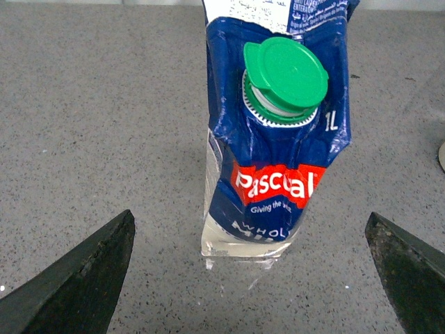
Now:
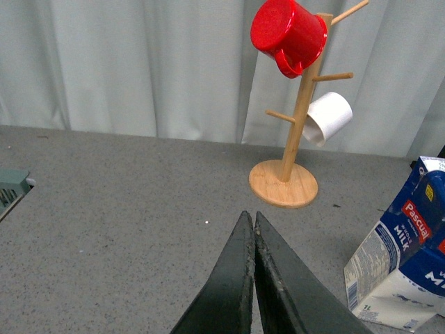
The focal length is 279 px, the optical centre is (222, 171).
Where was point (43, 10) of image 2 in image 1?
out of view
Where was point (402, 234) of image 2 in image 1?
out of view
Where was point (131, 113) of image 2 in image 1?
out of view
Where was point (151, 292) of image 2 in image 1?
[135, 190]
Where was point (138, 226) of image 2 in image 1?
[111, 116]
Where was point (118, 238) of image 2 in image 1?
[88, 132]
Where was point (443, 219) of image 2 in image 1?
out of view
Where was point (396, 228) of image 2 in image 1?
out of view
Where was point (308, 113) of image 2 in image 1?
out of view
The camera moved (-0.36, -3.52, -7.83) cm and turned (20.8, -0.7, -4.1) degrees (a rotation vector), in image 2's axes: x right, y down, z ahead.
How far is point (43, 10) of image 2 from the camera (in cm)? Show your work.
Same point in image 1: out of view, so can't triangulate
Estimated depth ≈ 51.4 cm
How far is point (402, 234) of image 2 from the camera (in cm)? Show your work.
Same point in image 1: out of view, so can't triangulate
Estimated depth ≈ 28.0 cm
